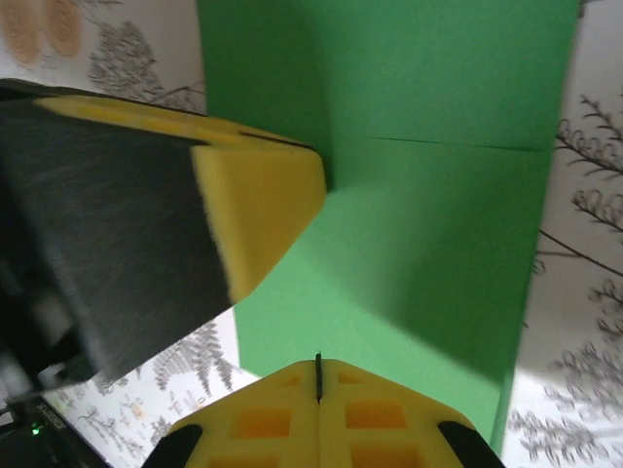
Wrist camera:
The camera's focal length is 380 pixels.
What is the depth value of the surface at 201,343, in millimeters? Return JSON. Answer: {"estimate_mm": 171}
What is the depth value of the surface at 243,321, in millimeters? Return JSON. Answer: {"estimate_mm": 148}
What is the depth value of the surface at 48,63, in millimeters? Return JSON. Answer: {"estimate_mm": 171}
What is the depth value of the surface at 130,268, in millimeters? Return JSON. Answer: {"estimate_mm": 74}
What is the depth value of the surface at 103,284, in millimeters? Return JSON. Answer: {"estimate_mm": 73}
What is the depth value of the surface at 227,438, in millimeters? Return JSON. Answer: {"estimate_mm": 60}
